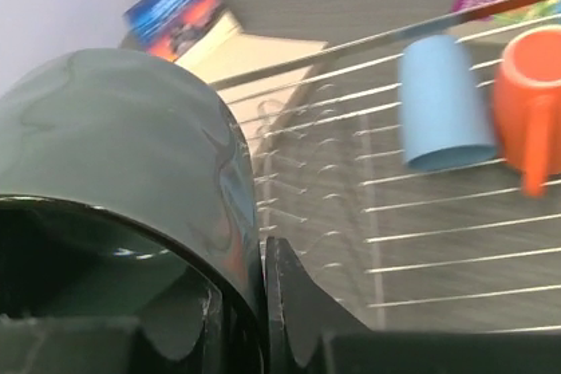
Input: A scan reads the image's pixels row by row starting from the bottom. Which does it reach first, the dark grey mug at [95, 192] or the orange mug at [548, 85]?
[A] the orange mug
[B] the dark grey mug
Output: B
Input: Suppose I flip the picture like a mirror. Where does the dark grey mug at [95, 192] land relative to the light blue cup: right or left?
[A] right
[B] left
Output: A
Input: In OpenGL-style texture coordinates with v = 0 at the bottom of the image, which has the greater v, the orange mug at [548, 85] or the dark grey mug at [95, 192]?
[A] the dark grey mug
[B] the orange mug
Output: B
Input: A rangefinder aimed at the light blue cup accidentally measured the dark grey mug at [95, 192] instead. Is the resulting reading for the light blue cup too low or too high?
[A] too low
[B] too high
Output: A
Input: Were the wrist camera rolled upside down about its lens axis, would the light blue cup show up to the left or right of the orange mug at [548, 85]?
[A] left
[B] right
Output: B
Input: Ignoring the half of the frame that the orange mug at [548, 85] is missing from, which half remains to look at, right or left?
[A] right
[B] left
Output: A
